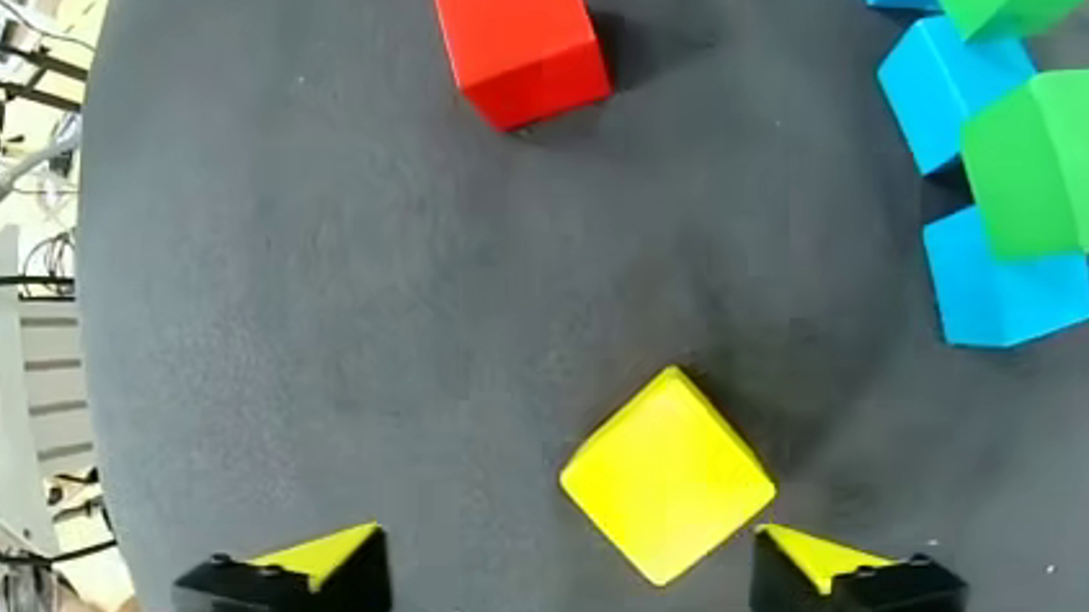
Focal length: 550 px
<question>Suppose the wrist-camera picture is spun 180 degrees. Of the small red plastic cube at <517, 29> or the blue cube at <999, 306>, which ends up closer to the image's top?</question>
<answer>The blue cube</answer>
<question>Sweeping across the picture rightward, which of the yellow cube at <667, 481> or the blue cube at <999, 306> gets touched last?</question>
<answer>The blue cube</answer>
